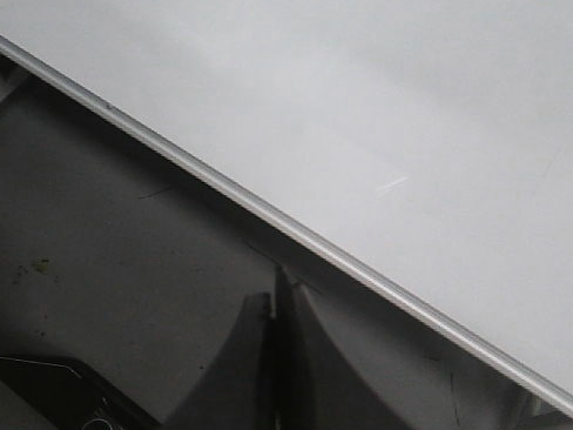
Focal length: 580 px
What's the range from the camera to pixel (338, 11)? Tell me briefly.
Pixel (338, 11) sits about 407 millimetres away.

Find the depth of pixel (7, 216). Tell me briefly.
It's 1240 millimetres away.

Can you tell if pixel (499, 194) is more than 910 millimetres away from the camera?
no

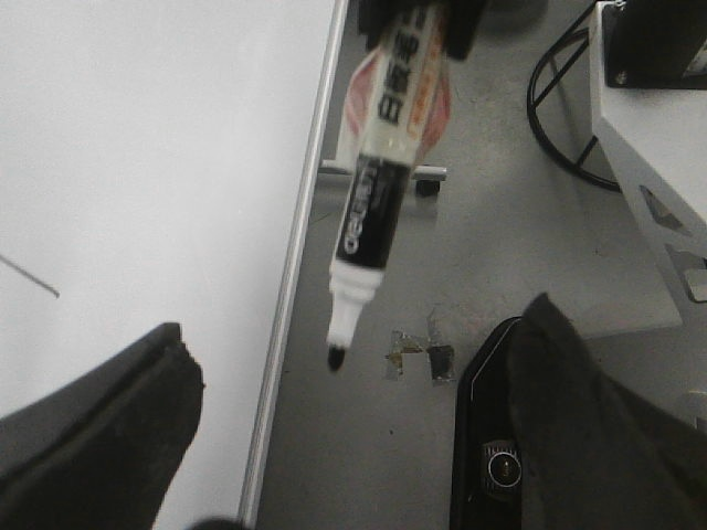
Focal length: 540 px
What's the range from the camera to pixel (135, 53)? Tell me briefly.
Pixel (135, 53) sits about 370 millimetres away.

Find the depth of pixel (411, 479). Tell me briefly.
It's 1024 millimetres away.

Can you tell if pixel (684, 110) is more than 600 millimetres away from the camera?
no

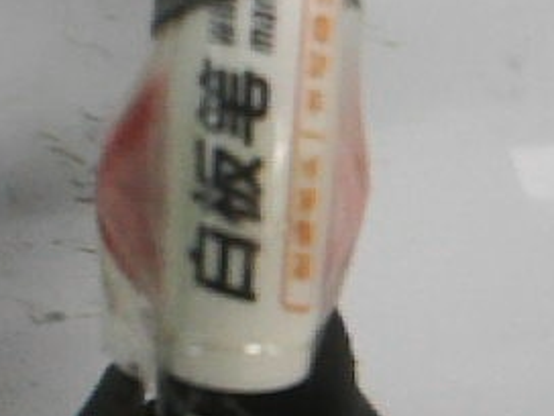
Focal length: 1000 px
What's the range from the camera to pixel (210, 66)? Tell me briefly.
Pixel (210, 66) sits about 89 millimetres away.

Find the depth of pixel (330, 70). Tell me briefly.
It's 91 millimetres away.

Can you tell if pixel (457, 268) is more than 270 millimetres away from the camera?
no

